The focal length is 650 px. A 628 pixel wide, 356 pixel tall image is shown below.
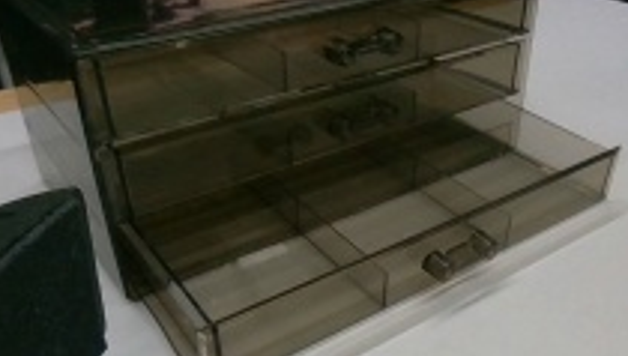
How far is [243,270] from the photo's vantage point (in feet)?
0.94

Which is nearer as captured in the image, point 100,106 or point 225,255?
point 100,106

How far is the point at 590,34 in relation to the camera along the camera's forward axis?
22.91 inches

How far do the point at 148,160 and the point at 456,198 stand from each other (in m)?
0.16

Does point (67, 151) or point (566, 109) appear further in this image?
point (566, 109)

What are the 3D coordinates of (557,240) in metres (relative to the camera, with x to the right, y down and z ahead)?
(0.117, 0.030, 0.302)

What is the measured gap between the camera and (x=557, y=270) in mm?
283

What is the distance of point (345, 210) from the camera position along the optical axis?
1.050 ft

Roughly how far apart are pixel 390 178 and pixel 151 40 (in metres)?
0.14

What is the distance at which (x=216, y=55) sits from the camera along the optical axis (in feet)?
0.82

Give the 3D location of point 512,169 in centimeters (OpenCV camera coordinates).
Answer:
(11.3, -0.5, 36.1)

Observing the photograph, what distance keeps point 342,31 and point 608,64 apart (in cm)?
32.6

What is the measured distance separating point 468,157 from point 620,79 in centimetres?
20.3

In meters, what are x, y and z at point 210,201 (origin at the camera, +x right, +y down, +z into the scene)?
(-0.042, 0.010, 0.275)

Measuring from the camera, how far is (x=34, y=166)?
389mm

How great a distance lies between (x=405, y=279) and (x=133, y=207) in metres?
0.11

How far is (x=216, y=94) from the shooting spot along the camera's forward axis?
0.844 feet

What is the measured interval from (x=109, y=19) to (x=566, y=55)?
0.37 metres

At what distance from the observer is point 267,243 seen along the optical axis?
299 millimetres

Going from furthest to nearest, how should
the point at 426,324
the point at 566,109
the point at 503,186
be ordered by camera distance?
the point at 566,109 > the point at 503,186 > the point at 426,324

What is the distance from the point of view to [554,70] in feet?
1.65

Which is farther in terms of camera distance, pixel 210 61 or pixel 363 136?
pixel 363 136

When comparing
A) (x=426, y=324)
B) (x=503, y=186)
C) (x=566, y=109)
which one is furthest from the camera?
(x=566, y=109)
